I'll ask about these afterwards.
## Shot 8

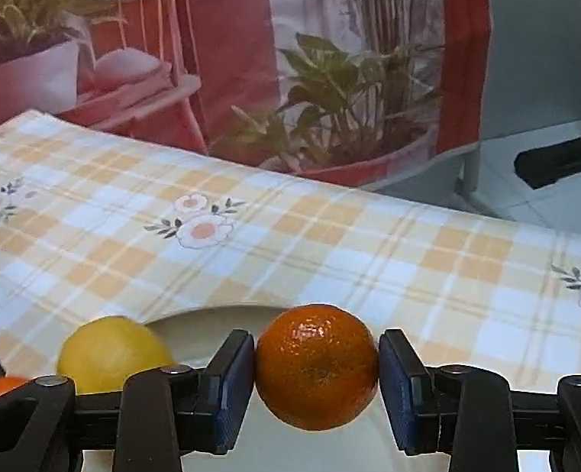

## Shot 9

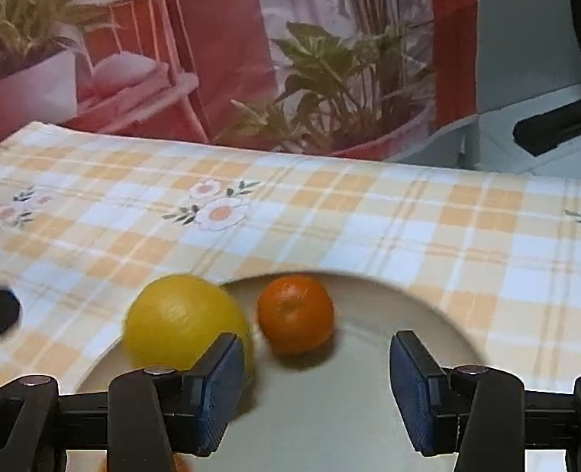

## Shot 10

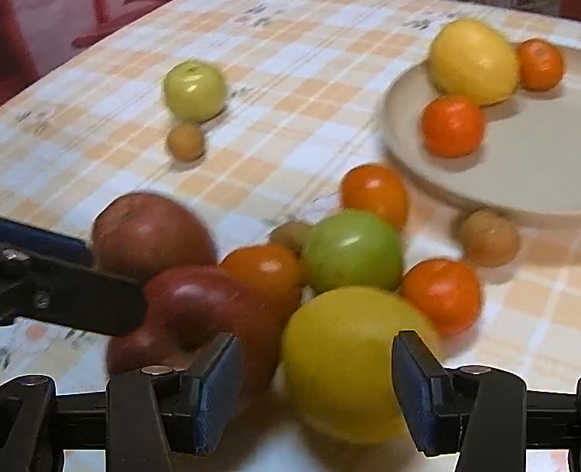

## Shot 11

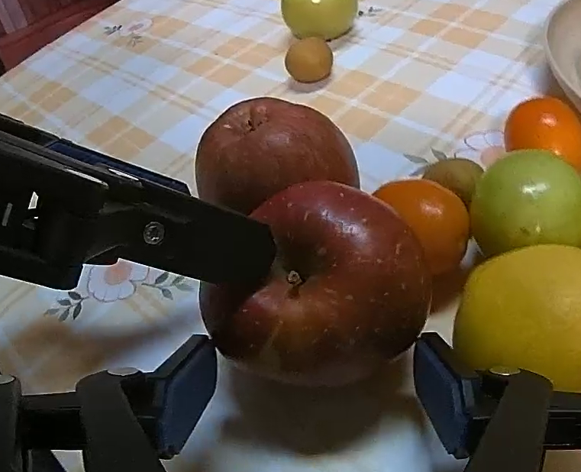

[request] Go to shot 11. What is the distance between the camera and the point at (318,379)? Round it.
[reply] ~14 centimeters
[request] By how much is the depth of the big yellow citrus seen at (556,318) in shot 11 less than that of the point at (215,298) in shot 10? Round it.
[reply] 8 centimeters
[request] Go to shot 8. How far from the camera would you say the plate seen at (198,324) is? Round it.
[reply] ~29 centimeters
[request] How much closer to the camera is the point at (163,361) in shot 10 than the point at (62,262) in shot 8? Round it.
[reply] 18 centimeters
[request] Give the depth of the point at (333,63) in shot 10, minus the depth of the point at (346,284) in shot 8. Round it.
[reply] 12 centimeters
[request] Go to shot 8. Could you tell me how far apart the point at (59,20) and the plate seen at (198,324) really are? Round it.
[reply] ~50 centimeters
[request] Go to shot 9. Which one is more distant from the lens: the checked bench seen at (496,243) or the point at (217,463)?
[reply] the checked bench seen at (496,243)
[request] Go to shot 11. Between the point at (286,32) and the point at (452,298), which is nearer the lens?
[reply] the point at (452,298)
